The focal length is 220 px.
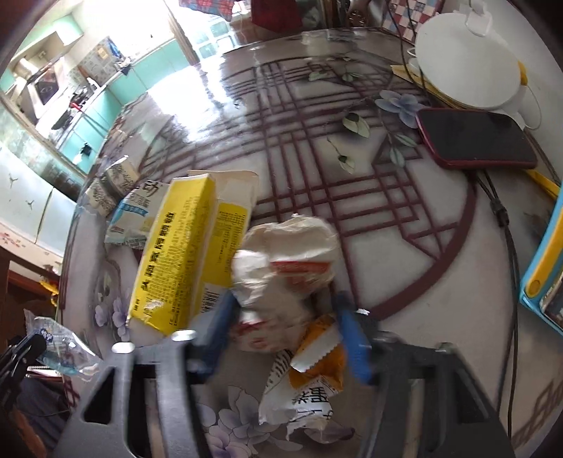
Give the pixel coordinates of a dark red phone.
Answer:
(475, 143)

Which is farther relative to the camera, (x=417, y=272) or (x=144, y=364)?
(x=417, y=272)

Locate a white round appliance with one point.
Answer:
[465,70]

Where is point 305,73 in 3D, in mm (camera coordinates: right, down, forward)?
(36, -253, 264)

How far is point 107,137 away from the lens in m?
0.391

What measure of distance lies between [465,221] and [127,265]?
34.3 centimetres

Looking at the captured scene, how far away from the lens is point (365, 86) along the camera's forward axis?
0.740 ft

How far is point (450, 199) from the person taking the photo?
14.7cm

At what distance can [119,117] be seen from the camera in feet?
1.405

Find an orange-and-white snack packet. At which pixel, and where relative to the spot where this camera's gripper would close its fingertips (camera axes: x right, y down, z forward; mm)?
[310, 381], offset (15, 46, -23)

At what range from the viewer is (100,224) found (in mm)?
247

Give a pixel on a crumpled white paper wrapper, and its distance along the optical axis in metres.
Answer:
(285, 257), 0.106 metres

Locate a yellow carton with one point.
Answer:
(187, 247)

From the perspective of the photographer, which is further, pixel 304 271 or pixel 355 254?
pixel 355 254

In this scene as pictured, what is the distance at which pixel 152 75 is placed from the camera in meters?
1.613

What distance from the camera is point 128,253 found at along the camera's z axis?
0.206 m

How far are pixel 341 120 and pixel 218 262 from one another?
191 millimetres

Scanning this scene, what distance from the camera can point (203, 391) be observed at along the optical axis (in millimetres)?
135

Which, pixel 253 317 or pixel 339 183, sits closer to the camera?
pixel 253 317

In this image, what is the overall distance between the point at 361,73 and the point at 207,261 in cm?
33.1

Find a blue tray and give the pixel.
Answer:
[549,268]

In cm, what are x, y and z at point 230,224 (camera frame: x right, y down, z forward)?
(-3.7, -1.0, 15.3)

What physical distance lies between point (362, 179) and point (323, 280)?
106 mm
